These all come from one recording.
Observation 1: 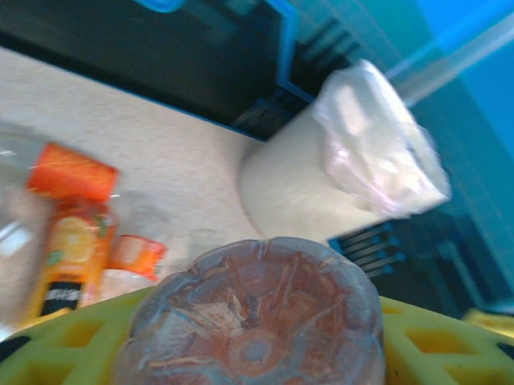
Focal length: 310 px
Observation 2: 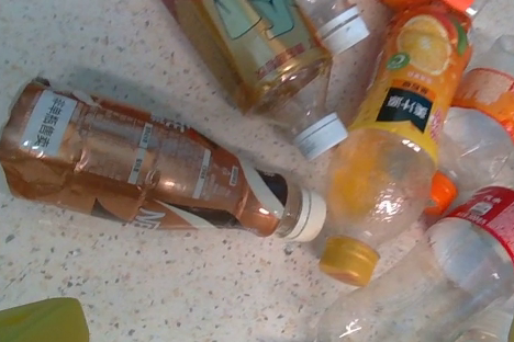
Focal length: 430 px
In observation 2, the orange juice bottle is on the right.
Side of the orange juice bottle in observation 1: left.
